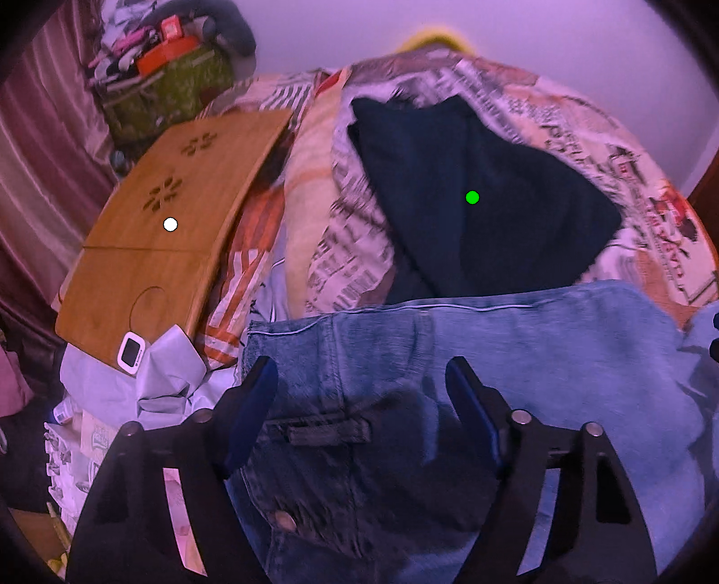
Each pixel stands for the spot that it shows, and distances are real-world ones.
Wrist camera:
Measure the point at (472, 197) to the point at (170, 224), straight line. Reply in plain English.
About 38.1 cm, straight-line.

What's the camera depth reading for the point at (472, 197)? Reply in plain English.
I'd estimate 26.0 cm.

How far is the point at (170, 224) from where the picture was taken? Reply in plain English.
Depth: 30.7 cm.

